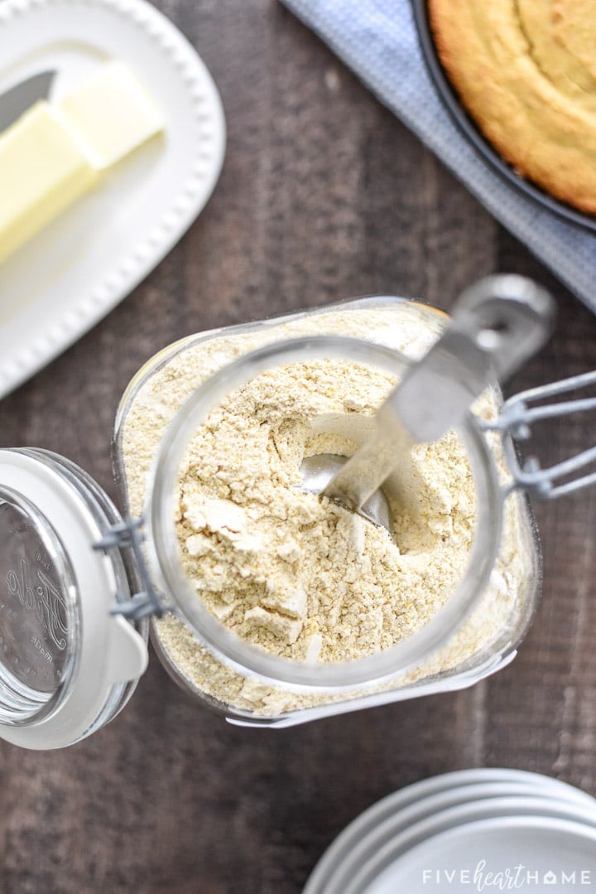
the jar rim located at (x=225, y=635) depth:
32.9 cm
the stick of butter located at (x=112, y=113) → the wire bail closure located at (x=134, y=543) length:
21.1 cm
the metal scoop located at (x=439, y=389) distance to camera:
30.8 cm
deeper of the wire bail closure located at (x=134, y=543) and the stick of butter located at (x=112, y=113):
the stick of butter
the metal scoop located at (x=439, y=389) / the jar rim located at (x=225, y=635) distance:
9.0 cm
